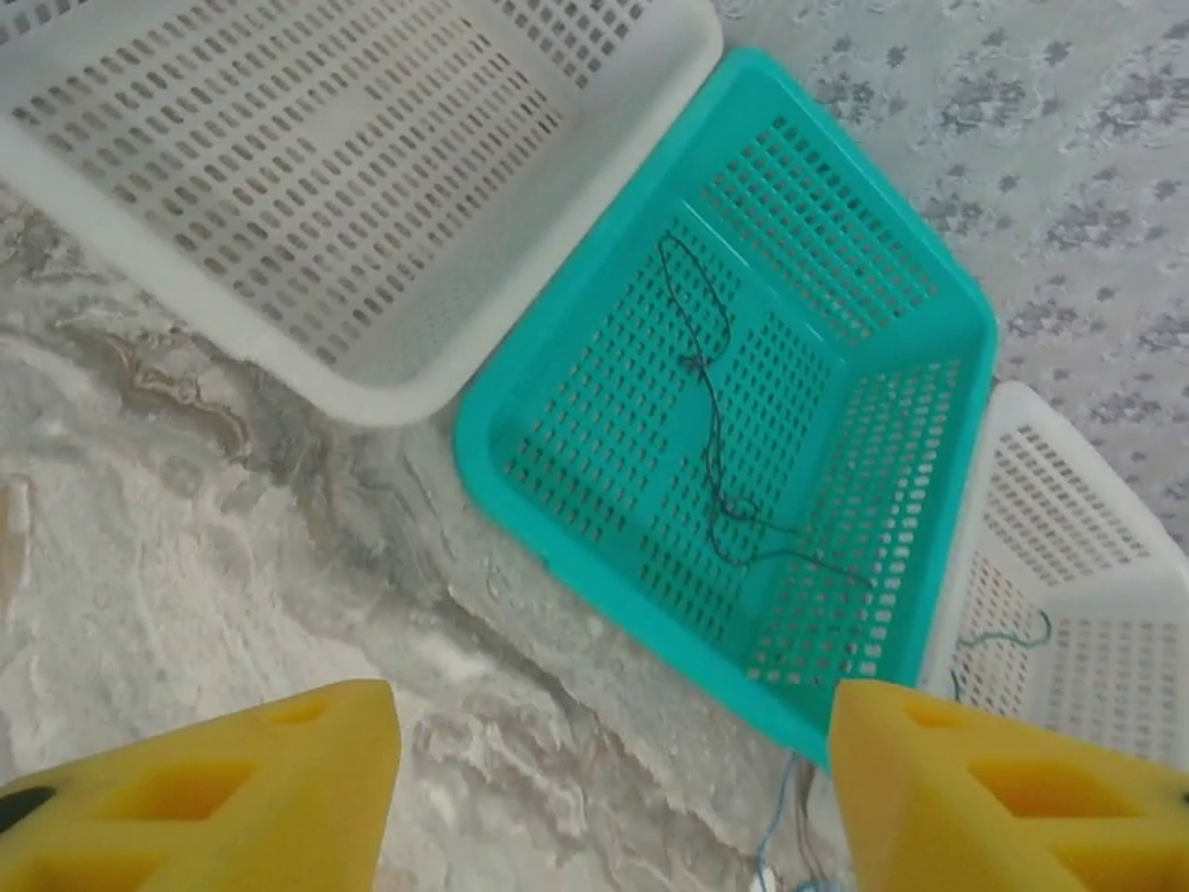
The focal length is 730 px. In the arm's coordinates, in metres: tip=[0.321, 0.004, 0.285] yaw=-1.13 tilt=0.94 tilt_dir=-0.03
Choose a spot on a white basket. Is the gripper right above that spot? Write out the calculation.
White basket: pixel (348, 184)
Spot straight below the gripper: (282, 719)
Offset right in the image ≈ -0.008 m, ignoring height (the point only appears right of the landing spot because of the viewpoint)
Offset up in the image ≈ 0.269 m
Image right, in the arm's axes = (cos(yaw), sin(yaw)) = (cos(-1.13), sin(-1.13)) = (0.427, -0.904)
Image up, in the arm's axes = (-sin(yaw), cos(yaw)) = (0.904, 0.427)
Move = offset right × image right + offset up × image up = -0.008 × (0.427, -0.904) + 0.269 × (0.904, 0.427) = (0.240, 0.122) m
Target = tip + move = (0.321, 0.004) + (0.240, 0.122) = (0.561, 0.126) m
Distance to move = √(0.240² + 0.122²) = 0.269 m
Lined up (within 0.02 m)? 0.269 ≥ 0.02, so no
